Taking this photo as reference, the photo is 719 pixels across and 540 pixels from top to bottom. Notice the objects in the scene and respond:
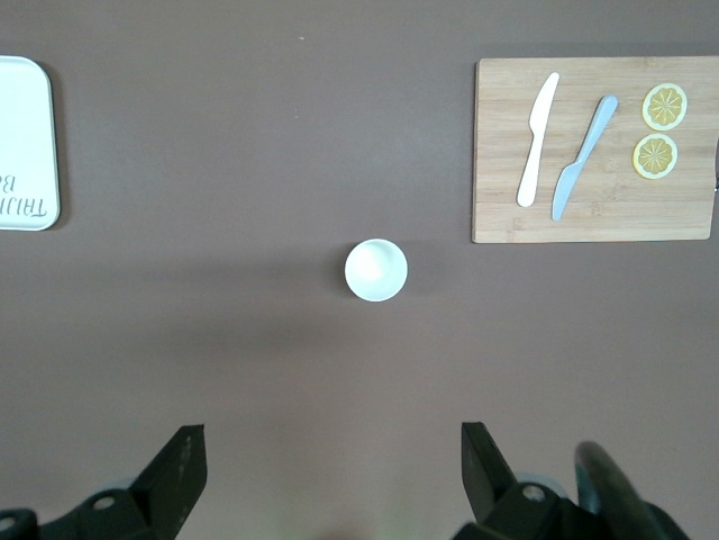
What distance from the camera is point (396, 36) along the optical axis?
0.557m

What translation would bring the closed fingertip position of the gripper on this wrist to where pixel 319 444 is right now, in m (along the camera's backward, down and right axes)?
(-0.485, 0.199, -0.053)

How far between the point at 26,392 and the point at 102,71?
1.522 feet

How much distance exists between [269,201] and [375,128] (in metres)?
0.173

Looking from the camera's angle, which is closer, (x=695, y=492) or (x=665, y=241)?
(x=665, y=241)

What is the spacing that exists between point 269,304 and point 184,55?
1.125ft

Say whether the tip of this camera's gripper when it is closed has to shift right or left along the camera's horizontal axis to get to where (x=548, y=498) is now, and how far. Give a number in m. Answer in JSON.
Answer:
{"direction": "right", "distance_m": 0.055}

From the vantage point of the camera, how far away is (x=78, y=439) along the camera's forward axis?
2.095 feet

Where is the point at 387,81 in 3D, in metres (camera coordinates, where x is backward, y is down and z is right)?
(-0.566, -0.248, 0.032)

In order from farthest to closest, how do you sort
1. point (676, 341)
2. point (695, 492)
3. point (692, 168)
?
point (695, 492), point (676, 341), point (692, 168)

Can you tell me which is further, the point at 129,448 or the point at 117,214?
the point at 129,448

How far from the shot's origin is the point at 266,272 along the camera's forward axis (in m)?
0.605

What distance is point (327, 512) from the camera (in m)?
0.668

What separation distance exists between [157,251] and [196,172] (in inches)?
4.77

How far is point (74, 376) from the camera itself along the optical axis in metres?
0.623

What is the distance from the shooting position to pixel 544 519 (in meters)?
0.095

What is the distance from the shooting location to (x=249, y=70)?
1.836ft

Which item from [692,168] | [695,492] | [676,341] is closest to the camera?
[692,168]

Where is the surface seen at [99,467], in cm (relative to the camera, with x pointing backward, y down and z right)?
(-64.7, 29.4, -39.5)

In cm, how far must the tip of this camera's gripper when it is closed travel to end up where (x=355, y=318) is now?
45.5

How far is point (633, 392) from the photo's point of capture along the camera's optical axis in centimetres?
64.6

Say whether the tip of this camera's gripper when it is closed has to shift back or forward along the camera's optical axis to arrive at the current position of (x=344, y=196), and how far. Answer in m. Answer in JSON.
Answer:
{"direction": "forward", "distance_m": 0.426}

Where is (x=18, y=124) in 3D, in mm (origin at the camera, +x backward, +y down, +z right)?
(-561, -192, -447)

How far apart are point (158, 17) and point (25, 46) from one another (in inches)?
6.84

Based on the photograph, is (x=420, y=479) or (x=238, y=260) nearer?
(x=238, y=260)

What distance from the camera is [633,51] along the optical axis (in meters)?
0.566

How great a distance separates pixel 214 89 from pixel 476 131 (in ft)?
1.142
